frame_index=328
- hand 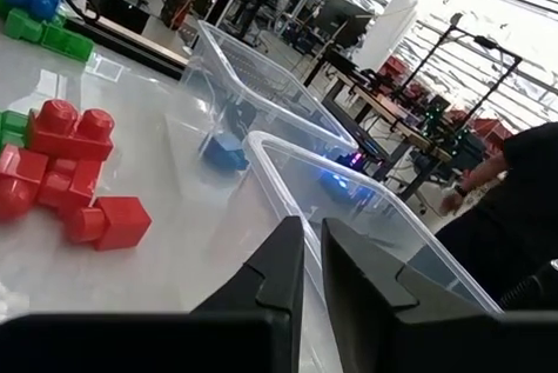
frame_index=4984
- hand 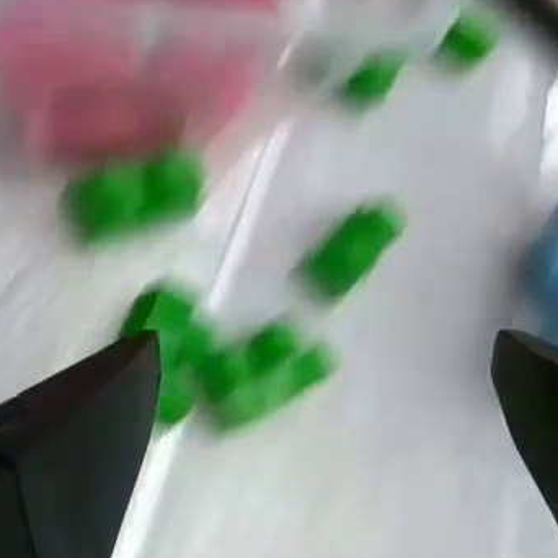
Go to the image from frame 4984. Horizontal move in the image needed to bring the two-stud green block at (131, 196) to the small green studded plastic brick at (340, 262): right.
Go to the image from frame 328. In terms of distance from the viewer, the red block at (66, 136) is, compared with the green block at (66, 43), closer.
